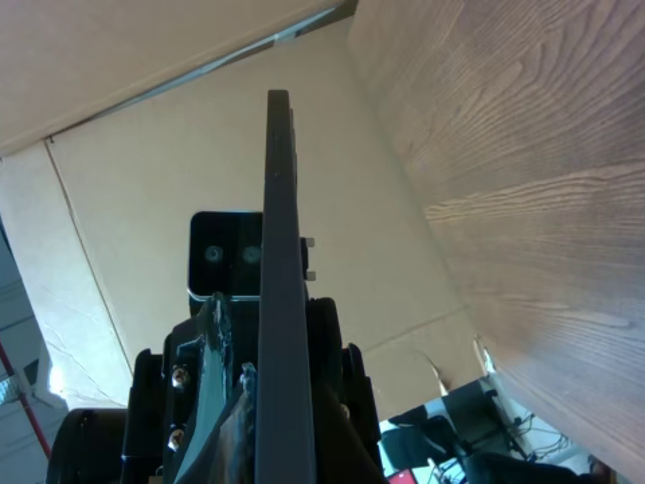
Measured from the camera, the farther of the spot at (x=539, y=293) and the spot at (x=479, y=340) is the spot at (x=479, y=340).
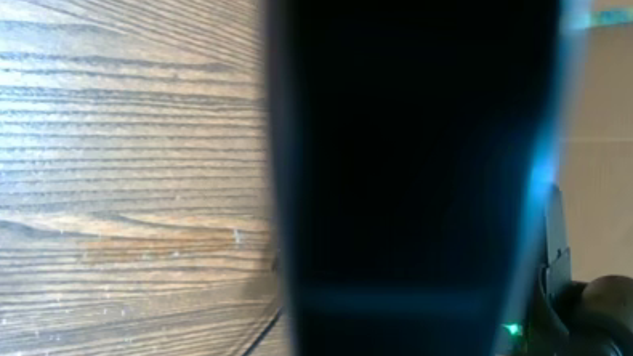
Measured from the camera, the farther of the spot at (x=0, y=281) and the spot at (x=268, y=268) is the spot at (x=268, y=268).
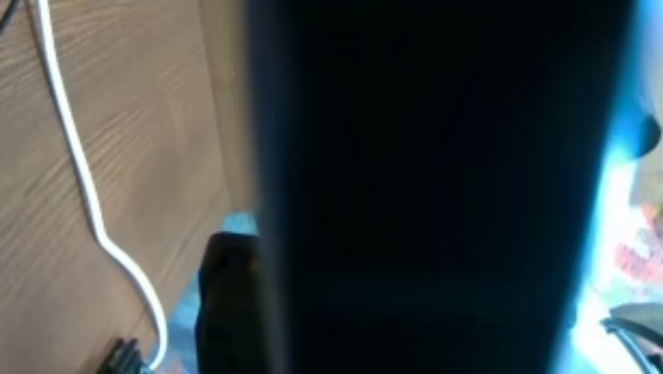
Measured from the camera, the farther of the spot at (x=651, y=232) and the spot at (x=137, y=48) is the spot at (x=651, y=232).
